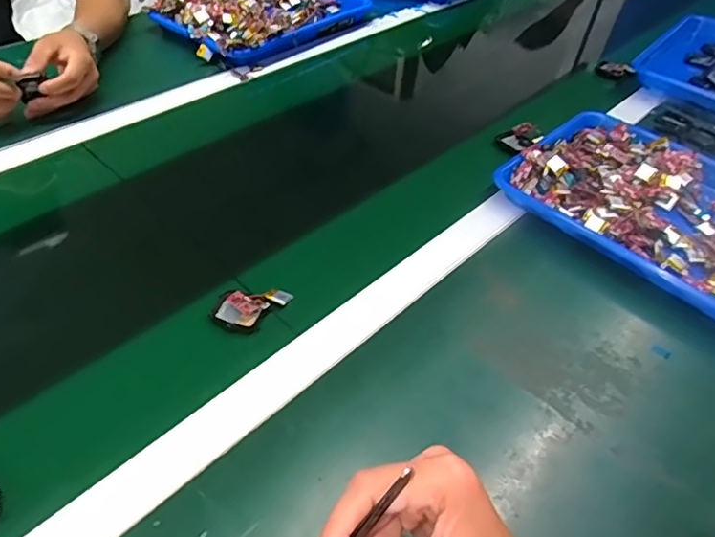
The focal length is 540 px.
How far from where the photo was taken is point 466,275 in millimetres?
544

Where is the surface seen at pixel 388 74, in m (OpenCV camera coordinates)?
(0.118, -0.761, 2.112)

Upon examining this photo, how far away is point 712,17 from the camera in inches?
38.24

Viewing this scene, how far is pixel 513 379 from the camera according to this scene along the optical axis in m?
0.47

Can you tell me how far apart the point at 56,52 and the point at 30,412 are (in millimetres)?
476

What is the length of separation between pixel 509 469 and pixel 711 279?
312mm

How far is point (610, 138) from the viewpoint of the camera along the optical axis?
0.70 m

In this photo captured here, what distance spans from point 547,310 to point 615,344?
64mm

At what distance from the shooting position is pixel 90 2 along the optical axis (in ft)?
2.64

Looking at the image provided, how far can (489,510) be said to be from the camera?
0.29m

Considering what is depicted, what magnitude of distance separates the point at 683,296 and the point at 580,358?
0.13 metres

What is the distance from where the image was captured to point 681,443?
1.432ft

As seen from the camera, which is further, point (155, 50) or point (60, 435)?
point (155, 50)

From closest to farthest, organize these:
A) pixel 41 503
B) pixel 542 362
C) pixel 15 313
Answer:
pixel 41 503
pixel 542 362
pixel 15 313

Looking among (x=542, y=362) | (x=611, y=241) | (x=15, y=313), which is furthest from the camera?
(x=15, y=313)

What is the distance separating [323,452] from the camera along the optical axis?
39.8cm

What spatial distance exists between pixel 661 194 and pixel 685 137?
0.683ft

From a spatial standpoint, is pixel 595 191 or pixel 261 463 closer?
pixel 261 463

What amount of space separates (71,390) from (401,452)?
26.2 centimetres

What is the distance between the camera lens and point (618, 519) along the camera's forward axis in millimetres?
395

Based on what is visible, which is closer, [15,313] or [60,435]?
[60,435]

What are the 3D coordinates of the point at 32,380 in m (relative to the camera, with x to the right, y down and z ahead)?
(-0.515, 0.176, 0.838)

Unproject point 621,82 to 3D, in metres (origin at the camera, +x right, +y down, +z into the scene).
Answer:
(0.421, -0.298, 0.887)
